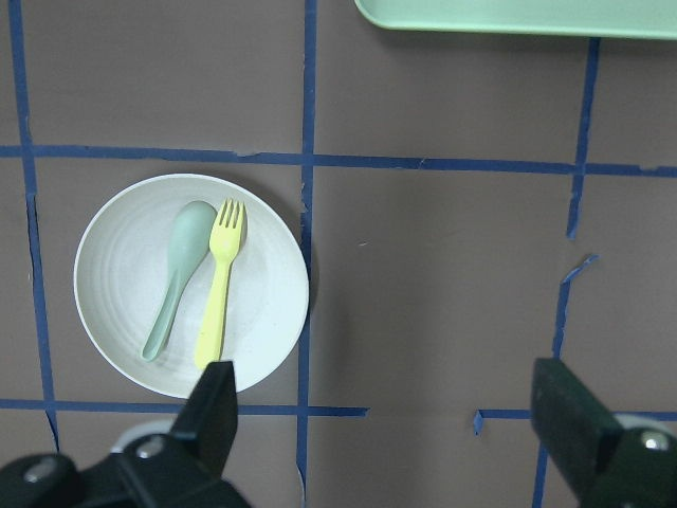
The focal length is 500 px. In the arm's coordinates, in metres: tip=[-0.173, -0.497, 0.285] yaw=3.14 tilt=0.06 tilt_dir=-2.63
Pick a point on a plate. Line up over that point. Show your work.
Plate: at (115, 285)
Going straight down, the gripper lands at: (351, 238)
Gap right in the image ≈ -0.213 m
Gap up in the image ≈ -0.037 m
Image right, in the arm's axes = (cos(yaw), sin(yaw)) = (cos(3.14), sin(3.14)) = (-1.000, 0.002)
Image up, in the arm's axes = (-sin(yaw), cos(yaw)) = (-0.002, -1.000)
Move = gap right · image right + gap up · image up = -0.213 · (-1.000, 0.002) + (-0.037) · (-0.002, -1.000) = (0.213, 0.037) m
Goal = tip + move = (-0.173, -0.497) + (0.213, 0.037) = (0.040, -0.460) m
Distance to move = √(0.213² + 0.037²) = 0.216 m
Lined up before moving (within 0.02 m)? 0.216 ≥ 0.02, so no
